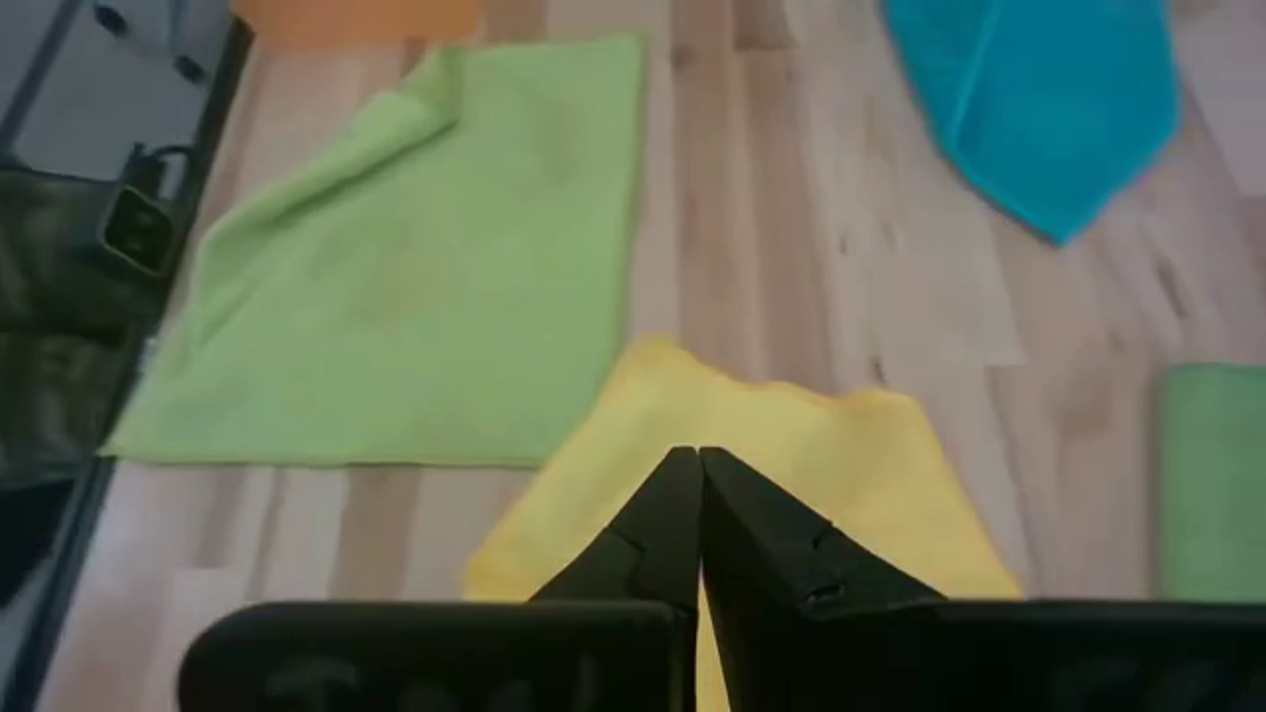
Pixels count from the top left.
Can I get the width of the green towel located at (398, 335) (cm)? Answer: 27.4 cm
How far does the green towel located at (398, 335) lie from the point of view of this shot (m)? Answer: 0.369 m
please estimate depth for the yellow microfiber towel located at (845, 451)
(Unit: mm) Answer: 308 mm
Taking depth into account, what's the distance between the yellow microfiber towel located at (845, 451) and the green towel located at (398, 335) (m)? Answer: 0.252 m
